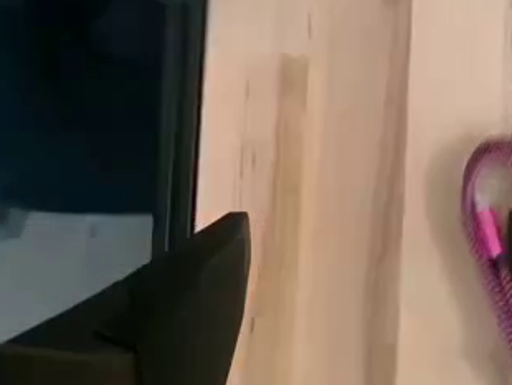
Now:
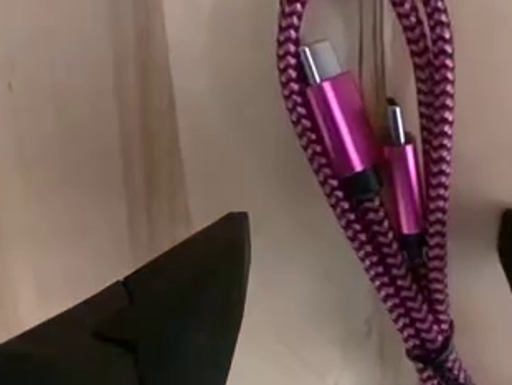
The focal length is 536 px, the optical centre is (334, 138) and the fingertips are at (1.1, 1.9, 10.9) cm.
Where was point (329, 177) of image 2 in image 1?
[481, 257]
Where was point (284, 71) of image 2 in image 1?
[464, 202]
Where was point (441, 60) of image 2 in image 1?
out of view
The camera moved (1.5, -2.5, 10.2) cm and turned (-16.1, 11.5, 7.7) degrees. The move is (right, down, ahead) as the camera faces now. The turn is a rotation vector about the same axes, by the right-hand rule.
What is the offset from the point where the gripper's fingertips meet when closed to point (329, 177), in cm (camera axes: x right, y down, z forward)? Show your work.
Same point in image 1: (481, 257)
Lens distortion: small
With the camera's turn undone = (481, 257) rotated by (16.1, -11.5, -7.7) degrees = (372, 90)
Shift in y = 90 - 177 = -87 px
Pixels from centre = 90 - 138 = -48 px
Depth = (focal length * move down - pixels from centre * move ahead) / shift = (536 * (-2.5) - (-48) * 10.2) / (-87) = (-1340 - (-489.6)) / (-87) = -850.4 / (-87) = 9.8 cm
Right of the camera = (x - centre x) * depth / focal length = (329 - 334) * 9.8 / 536 = -0.1 cm
Down from the camera = (y - centre y) * depth / focal length = (177 - 138) * 9.8 / 536 = 0.7 cm
From the fingertips = (right, down, depth) - fingertips = (-0.1, 0.7, 9.8) - (1.1, 1.9, 10.9) = (-1.2, -1.2, -1.1) cm
Would closing now pinch that exact spot? maybe
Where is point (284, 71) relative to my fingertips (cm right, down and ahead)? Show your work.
Same point in image 1: (464, 202)
Lens distortion: small
With the camera's turn undone = (464, 202) rotated by (16.1, -11.5, -7.7) degrees = (351, 40)
Shift in x = 351 - 284 = 67 px
Pixels from centre = 351 - 334 = 17 px
Depth = (focal length * move right - pixels from centre * move ahead) / shift = (536 * 1.5 - 17 * 10.2) / 67 = (804 - 173.4) / 67 = 630.6 / 67 = 9.4 cm
Right of the camera = (x - centre x) * depth / focal length = (284 - 334) * 9.4 / 536 = -0.9 cm
Down from the camera = (y - centre y) * depth / focal length = (71 - 138) * 9.4 / 536 = -1.2 cm
From the fingertips = (right, down, depth) - fingertips = (-0.9, -1.2, 9.4) - (1.1, 1.9, 10.9) = (-2.0, -3.1, -1.5) cm
Would closing now pinch that exact spot? no
